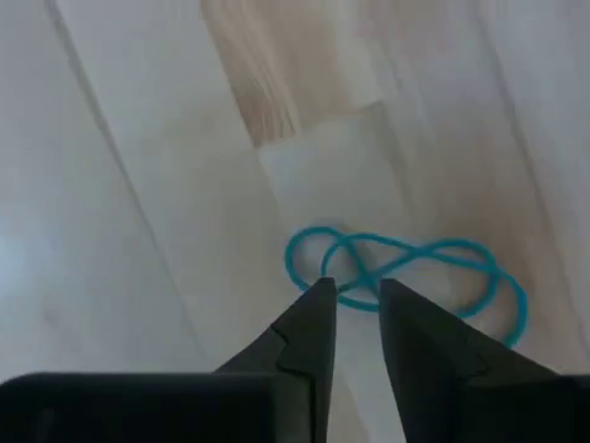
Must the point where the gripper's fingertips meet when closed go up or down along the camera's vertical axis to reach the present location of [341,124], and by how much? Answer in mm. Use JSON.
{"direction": "up", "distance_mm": 50}

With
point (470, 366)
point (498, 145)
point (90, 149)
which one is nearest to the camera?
point (470, 366)

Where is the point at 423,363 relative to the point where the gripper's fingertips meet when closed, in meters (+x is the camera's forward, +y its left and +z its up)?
(-0.036, -0.006, -0.007)

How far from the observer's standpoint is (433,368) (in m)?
0.067

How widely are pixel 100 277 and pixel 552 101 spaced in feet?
0.528

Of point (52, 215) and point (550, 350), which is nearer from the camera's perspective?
point (550, 350)

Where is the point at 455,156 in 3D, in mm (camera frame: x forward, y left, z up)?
(123, -50, 20)

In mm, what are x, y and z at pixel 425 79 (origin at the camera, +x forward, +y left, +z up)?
(121, -41, 44)

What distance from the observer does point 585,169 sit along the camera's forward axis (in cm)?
11.7

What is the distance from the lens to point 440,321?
77 millimetres

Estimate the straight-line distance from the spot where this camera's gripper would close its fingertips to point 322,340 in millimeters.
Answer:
39

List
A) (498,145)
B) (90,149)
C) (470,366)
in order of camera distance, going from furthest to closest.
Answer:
(90,149)
(498,145)
(470,366)

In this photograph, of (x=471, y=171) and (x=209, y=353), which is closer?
(x=471, y=171)

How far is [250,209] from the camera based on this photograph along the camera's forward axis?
0.443ft

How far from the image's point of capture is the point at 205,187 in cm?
13.6

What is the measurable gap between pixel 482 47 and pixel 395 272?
7.5cm

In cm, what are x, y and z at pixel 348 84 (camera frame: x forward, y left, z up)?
(12.5, -1.7, 4.3)

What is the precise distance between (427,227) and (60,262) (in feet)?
0.423

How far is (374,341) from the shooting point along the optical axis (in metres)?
0.134

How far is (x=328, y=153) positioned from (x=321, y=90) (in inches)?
0.78

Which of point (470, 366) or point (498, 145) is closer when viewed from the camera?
point (470, 366)

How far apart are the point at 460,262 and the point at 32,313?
6.05 inches

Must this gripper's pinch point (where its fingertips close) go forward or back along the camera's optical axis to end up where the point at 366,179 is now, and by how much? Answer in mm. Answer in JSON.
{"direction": "forward", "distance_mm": 20}

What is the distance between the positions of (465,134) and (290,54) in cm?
6.0

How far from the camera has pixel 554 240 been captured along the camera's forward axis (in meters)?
0.121

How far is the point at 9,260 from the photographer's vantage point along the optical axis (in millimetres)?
151

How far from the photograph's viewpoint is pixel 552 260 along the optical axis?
122 millimetres
